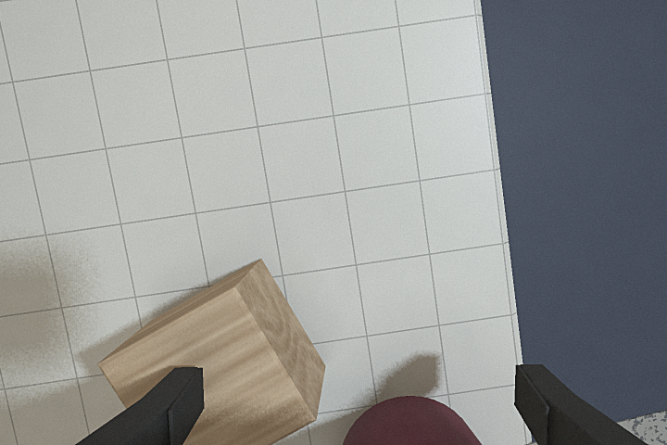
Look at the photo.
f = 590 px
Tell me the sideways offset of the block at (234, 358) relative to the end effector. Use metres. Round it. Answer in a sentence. The lateral offset of the block at (234, 358) from the gripper fingertips is 0.03 metres left.
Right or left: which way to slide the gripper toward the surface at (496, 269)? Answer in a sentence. Compared with the jaws, the surface at (496, 269) is off to the right.
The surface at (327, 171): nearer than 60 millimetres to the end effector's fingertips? No.
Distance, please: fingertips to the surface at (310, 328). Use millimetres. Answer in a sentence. The separation between the fingertips and the surface at (310, 328) measures 54 millimetres.
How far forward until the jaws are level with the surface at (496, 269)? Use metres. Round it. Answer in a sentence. Depth-wise, along the approach, the surface at (496, 269) lies in front of the fingers by 0.05 metres.
